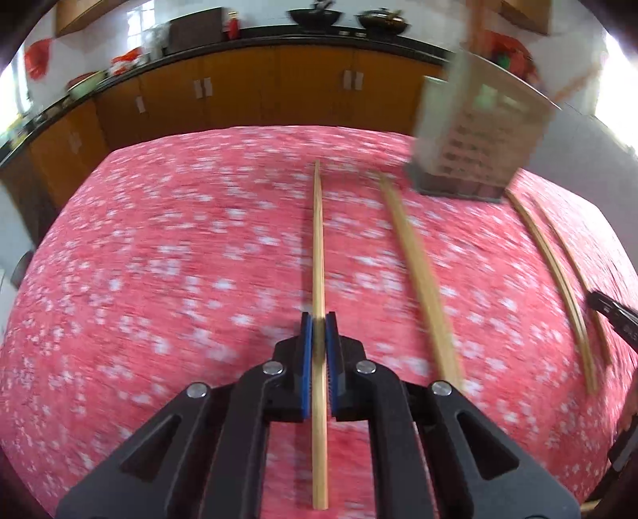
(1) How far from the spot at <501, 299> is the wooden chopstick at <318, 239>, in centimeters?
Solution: About 14.4cm
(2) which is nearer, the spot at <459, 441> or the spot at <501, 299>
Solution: The spot at <459, 441>
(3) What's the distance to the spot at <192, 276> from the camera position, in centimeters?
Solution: About 14.3cm
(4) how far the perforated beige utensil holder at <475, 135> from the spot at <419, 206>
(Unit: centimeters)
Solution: About 8.6cm
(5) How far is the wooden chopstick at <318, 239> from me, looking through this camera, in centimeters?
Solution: About 16.2cm
